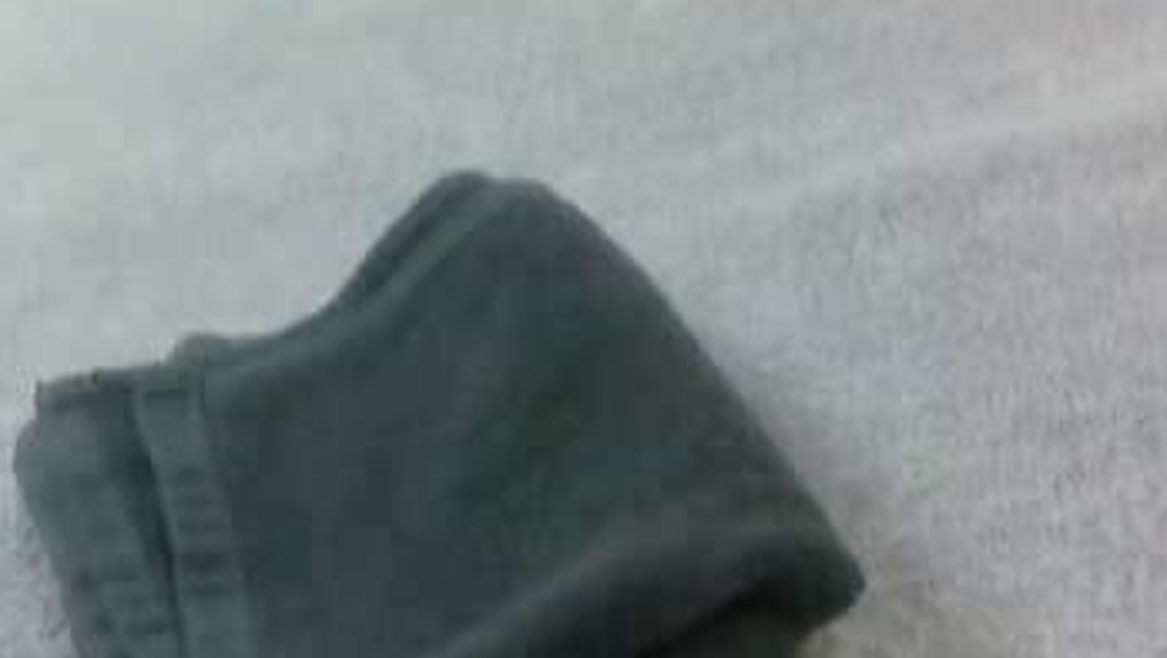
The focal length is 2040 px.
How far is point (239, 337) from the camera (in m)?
0.529
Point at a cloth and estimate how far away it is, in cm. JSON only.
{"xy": [400, 558], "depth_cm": 42.7}
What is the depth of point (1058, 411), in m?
0.457
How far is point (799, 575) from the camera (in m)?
0.392
